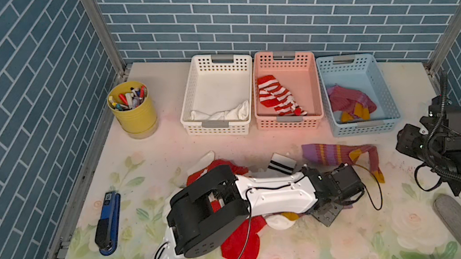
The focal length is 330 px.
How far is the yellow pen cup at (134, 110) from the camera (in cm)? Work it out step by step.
Physical size: about 10.3 cm
Opposite edges: (117, 118), (150, 102)
Size in pixels = sqrt((150 - 117)^2 + (118 - 102)^2) = 37 px
Depth = focal length * physical size / size in pixels = 330 * 10.3 / 37 = 91.9 cm
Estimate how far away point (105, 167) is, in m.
0.976
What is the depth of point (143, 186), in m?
0.944
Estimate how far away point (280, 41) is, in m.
1.185
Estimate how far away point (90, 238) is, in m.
0.838
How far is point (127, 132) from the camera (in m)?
1.000
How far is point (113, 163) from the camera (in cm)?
98.3
